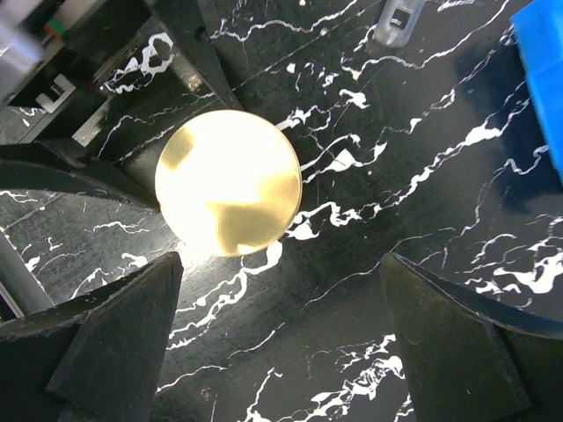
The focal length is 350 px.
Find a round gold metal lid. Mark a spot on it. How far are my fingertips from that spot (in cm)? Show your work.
Where the fingertips would meet: at (280, 259), depth ≈ 14.9 cm
Round gold metal lid: at (227, 182), depth ≈ 19.4 cm
Forward = object depth - fingertip depth = 19.4 - 14.9 = 4.5 cm
Right of the fingertips ≈ -3.1 cm
Down from the fingertips ≈ -3.8 cm
Distance = √(forward² + right² + down²) = √(4.5² + (-3.1)² + (-3.8)²) = 6.7 cm
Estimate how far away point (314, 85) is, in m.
0.260
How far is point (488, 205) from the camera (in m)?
0.270
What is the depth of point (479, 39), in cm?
25.9
